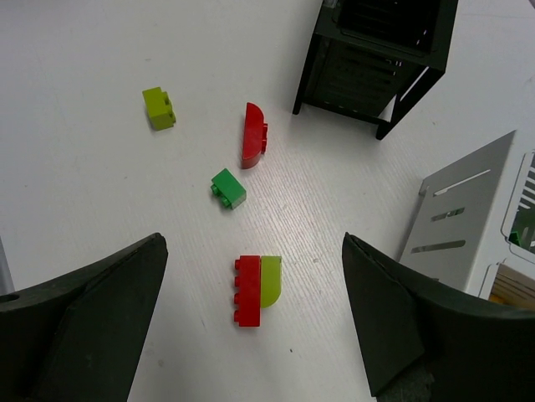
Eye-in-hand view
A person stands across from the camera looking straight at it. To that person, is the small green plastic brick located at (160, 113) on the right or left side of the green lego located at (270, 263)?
right
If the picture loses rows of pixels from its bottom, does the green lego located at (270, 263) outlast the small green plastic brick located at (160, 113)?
no
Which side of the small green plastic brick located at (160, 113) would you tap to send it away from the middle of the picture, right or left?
right
